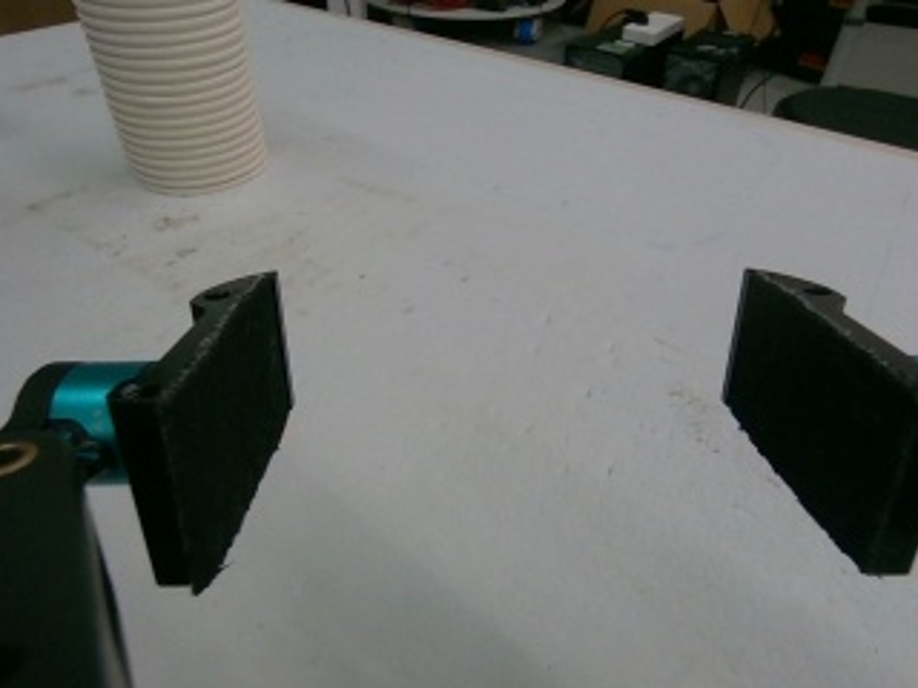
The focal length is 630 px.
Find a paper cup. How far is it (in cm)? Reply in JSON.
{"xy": [170, 44], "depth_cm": 27.9}
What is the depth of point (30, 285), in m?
0.26
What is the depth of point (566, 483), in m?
0.19
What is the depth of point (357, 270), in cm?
27.2
